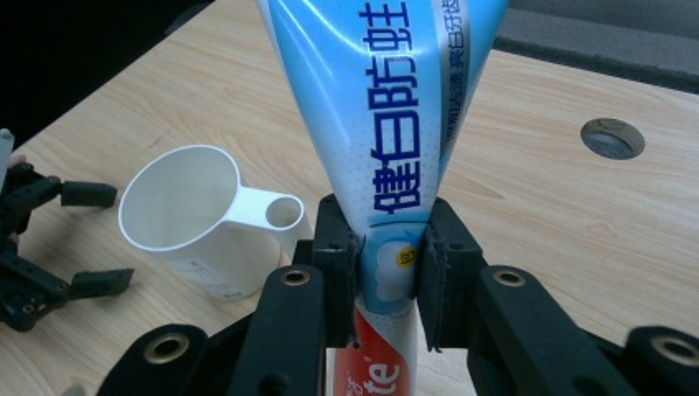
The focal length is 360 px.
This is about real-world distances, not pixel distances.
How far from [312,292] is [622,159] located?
0.34m

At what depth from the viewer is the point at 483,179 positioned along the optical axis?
306mm

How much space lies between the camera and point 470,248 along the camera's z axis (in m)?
0.08

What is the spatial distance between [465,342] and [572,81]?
372 millimetres

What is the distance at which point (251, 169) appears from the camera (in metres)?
0.34

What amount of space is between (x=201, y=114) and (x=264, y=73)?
3.50 inches

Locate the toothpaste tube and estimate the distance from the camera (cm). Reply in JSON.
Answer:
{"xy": [388, 124], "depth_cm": 7.4}

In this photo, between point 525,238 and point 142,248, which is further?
point 525,238

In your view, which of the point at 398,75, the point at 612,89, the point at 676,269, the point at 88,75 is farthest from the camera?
the point at 88,75

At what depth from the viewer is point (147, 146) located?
0.38 m

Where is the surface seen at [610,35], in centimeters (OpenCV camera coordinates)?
(95.0, -59.1, 128.2)

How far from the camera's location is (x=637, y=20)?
1305 millimetres

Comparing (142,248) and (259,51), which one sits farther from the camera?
(259,51)

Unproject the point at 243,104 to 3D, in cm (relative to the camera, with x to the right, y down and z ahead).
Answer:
(-11.7, -10.5, 39.7)

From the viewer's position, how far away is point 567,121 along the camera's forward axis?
0.33m

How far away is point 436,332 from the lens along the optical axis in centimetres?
8.1

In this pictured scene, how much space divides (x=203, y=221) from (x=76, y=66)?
1.33 meters

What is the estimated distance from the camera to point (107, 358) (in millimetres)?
255
